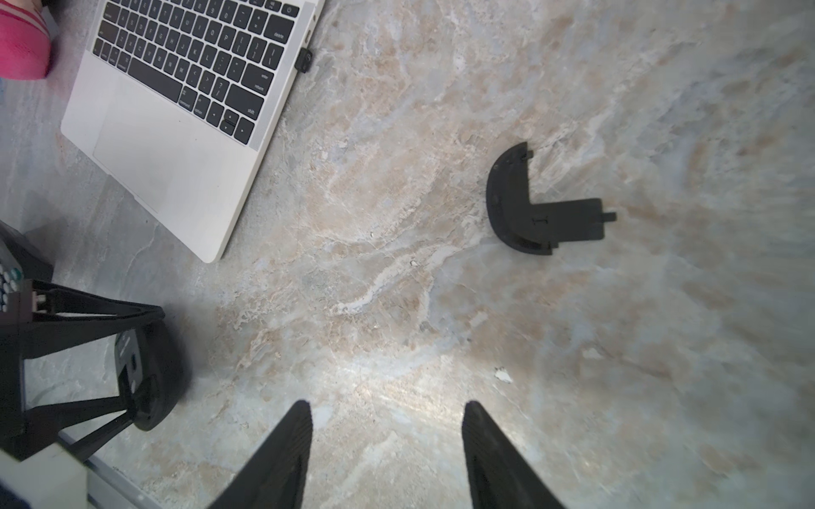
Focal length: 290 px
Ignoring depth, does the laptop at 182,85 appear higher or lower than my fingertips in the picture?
Higher.
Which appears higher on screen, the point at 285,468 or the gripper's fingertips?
The gripper's fingertips.
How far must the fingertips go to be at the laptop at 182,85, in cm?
~31.6 centimeters.
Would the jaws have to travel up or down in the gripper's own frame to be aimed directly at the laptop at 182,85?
Up.
